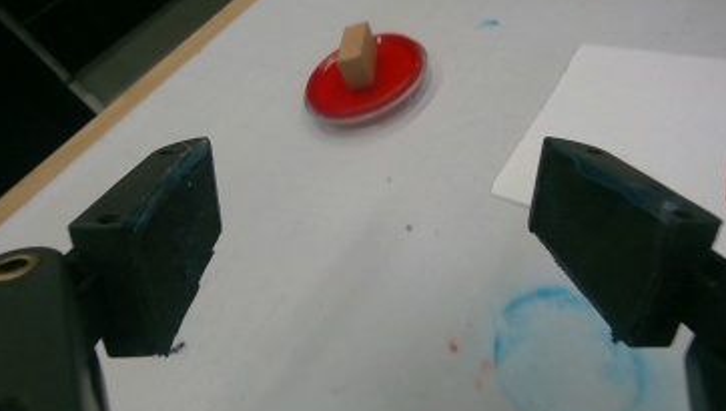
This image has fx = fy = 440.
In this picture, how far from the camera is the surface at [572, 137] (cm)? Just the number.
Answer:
20.0
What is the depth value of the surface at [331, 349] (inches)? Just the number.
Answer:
7.1
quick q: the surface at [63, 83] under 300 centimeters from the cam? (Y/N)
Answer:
Y
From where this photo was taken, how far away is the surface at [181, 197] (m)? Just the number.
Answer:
0.087
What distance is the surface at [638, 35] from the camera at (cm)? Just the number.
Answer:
22.5
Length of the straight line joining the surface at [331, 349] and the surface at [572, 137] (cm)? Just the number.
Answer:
14.3
